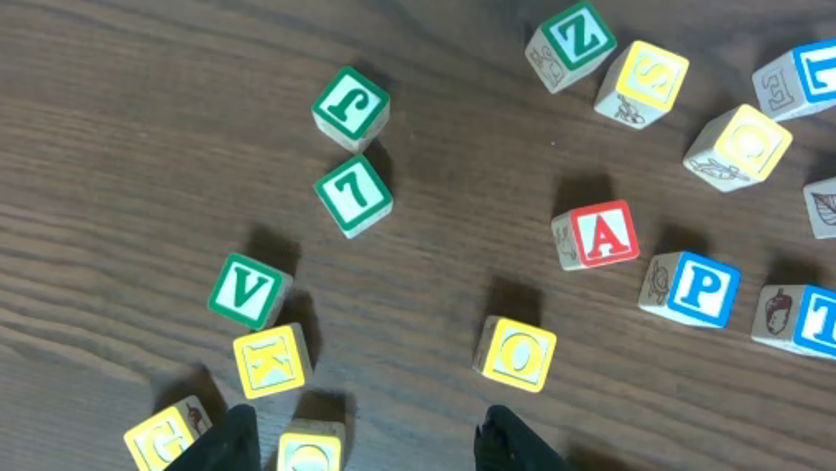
up-down alignment to the yellow block near 654,68, tool frame: up by 3.5 cm
the yellow-edged block near 274,364 horizontal side vs hand: left
the yellow block near 654,68 horizontal side vs hand: right
the yellow-edged block near 274,364 distance to camera: 26.0 cm
the yellow block near 654,68 depth: 26.9 cm
